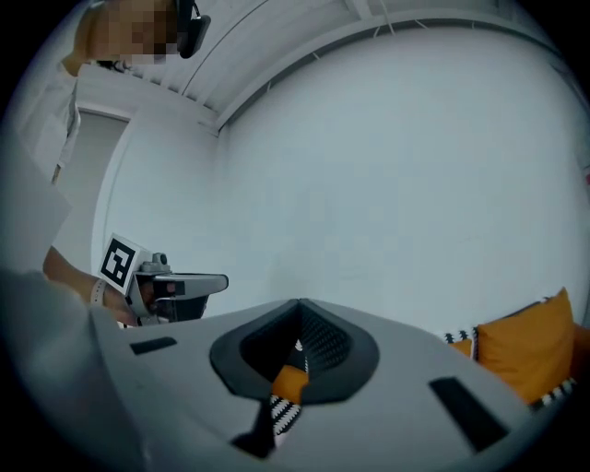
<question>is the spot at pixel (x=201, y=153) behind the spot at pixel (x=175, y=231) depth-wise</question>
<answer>Yes</answer>
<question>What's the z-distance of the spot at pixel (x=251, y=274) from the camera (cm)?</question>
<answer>94.6 cm</answer>
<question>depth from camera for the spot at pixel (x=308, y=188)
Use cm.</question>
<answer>74.7 cm</answer>
